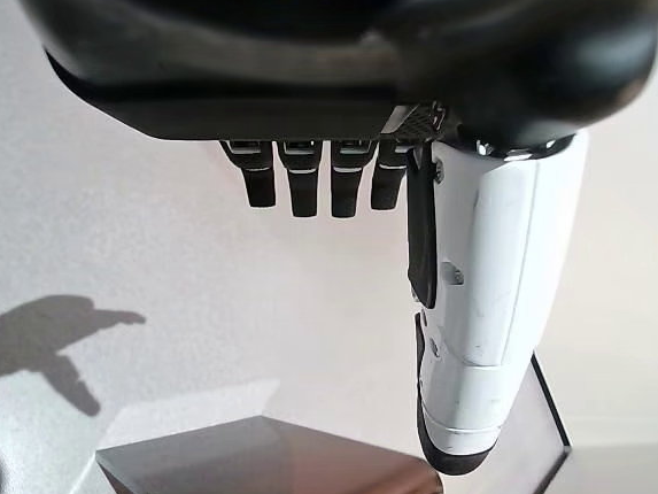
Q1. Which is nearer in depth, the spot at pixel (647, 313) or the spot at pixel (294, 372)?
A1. the spot at pixel (294, 372)

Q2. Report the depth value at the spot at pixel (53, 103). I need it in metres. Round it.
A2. 0.63m

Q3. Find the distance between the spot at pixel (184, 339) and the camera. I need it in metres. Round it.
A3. 0.64m

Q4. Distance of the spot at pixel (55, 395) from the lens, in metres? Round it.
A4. 0.49m

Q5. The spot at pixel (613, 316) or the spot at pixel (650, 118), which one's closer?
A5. the spot at pixel (650, 118)

